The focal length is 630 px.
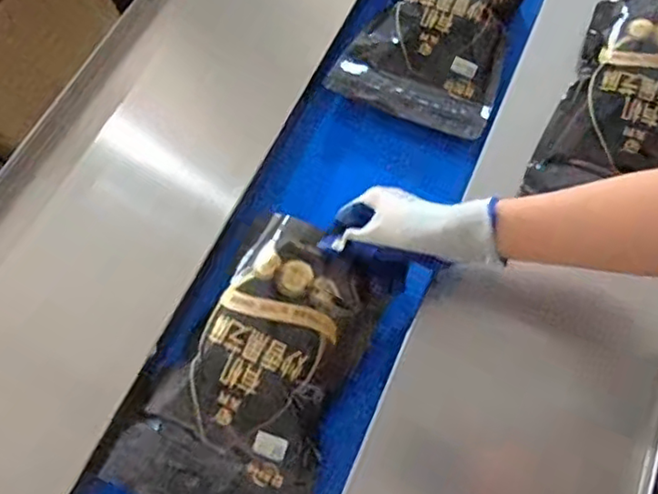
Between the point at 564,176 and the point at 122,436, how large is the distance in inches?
17.68

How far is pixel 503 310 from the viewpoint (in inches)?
25.87

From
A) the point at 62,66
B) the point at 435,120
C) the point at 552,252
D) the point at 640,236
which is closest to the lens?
the point at 640,236

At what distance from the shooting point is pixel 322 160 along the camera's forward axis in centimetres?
64.5

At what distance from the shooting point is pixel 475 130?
2.014ft

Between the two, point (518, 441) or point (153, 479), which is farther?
point (518, 441)

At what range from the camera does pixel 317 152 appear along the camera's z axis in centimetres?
64.9

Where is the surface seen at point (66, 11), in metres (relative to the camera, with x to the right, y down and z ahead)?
(-0.524, -0.479, 1.287)

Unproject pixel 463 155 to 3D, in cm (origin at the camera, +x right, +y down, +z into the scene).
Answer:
(13.6, -9.2, 60.9)

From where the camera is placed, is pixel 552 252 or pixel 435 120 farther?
pixel 435 120

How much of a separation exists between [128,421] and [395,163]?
0.329 m

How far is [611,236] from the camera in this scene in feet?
1.377

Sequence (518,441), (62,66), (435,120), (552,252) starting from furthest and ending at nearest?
(62,66), (518,441), (435,120), (552,252)

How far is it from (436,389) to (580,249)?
48.1 cm

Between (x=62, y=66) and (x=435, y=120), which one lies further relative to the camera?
(x=62, y=66)

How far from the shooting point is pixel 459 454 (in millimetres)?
876

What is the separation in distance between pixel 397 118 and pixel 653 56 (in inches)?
10.12

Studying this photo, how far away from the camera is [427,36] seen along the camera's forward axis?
642 millimetres

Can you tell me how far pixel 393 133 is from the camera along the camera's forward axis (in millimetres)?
631

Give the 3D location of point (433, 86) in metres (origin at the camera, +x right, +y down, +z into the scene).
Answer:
(0.111, -0.170, 0.639)

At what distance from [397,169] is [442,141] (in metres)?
0.055

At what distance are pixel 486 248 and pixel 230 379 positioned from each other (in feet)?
0.778

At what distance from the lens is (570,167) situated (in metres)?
0.567
